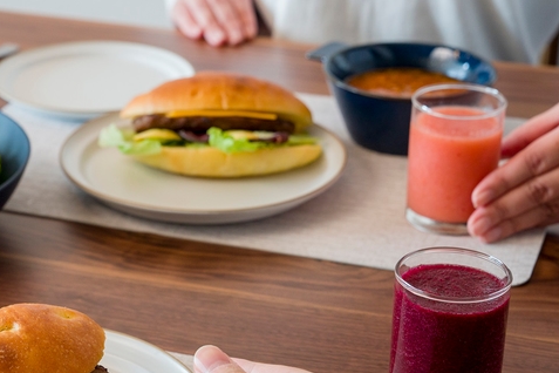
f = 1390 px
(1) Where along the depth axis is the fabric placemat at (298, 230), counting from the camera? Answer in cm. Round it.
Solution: 107 cm.
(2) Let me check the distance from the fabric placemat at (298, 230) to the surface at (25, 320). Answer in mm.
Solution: I'd say 361 mm.
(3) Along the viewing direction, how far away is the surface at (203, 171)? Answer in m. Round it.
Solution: Its depth is about 1.15 m.
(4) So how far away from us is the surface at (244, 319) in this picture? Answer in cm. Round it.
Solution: 94 cm or so.
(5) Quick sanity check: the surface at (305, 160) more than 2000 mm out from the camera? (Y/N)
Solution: N
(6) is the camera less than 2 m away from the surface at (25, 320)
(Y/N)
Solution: Y
